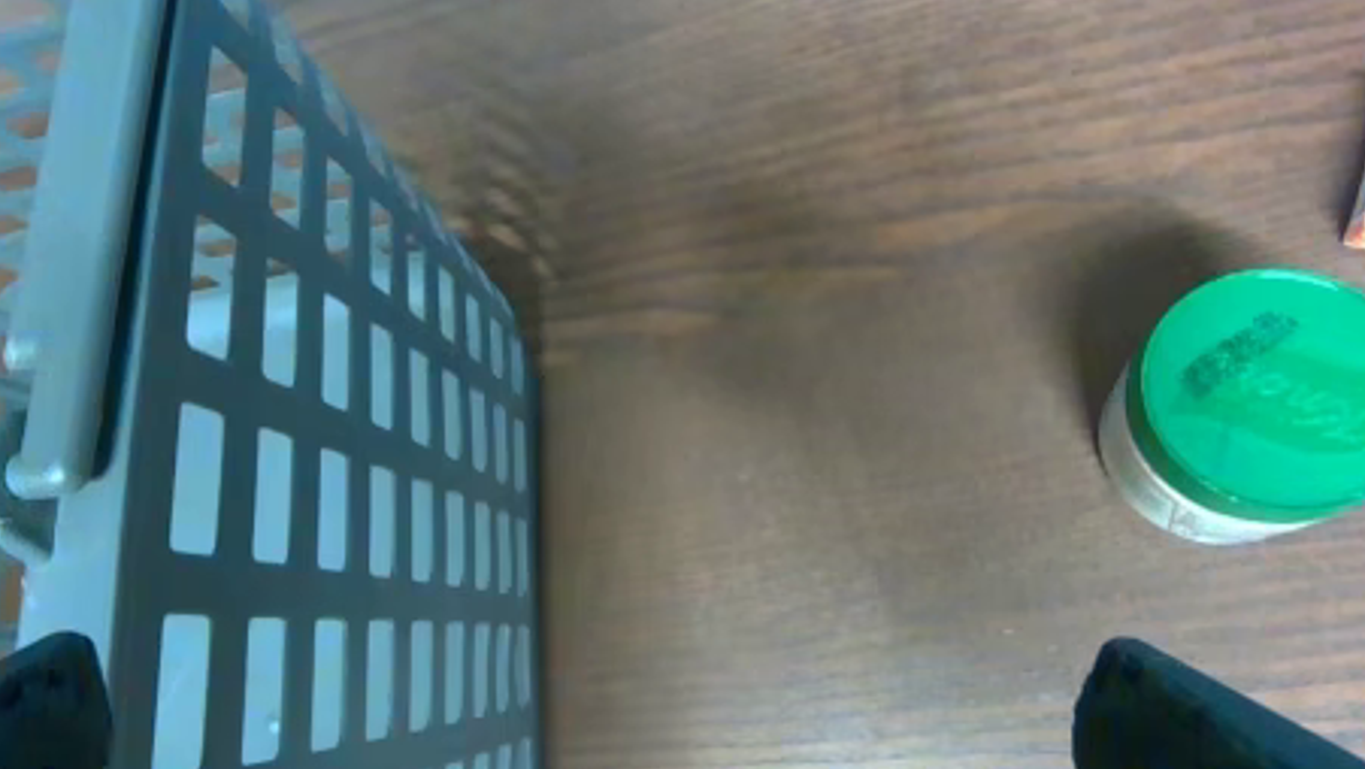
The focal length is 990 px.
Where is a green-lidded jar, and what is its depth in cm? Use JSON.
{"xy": [1269, 407], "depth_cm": 24.9}
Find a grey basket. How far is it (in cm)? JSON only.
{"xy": [180, 240], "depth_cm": 16.3}
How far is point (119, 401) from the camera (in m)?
0.134
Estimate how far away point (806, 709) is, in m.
0.347
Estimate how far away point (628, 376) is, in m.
0.402
